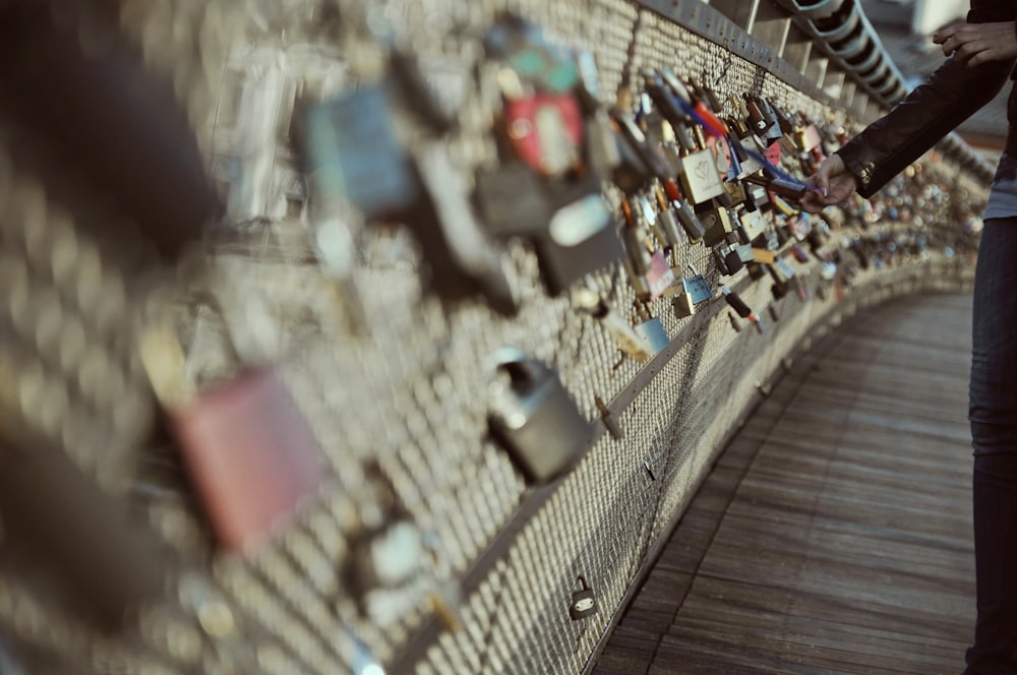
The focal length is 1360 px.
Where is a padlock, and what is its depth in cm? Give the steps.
Position in the image: (237, 441)
Opposite edges: (164, 325), (284, 520)
Size in pixels = √((284 − 164)² + (520 − 325)²) = 229 px
True size ≈ 7.6 cm
Distance = focal length × true size / size in pixels = 1360 × 7.6 / 229 = 45.1 cm
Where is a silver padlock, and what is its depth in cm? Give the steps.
Position in the image: (535, 418)
Opposite edges: (506, 349), (558, 476)
Size in pixels = √((558 − 506)² + (476 − 349)²) = 137 px
True size ≈ 6.2 cm
Distance = focal length × true size / size in pixels = 1360 × 6.2 / 137 = 61.5 cm
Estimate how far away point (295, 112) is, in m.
0.483
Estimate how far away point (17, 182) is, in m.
0.393
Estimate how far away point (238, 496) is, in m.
0.446
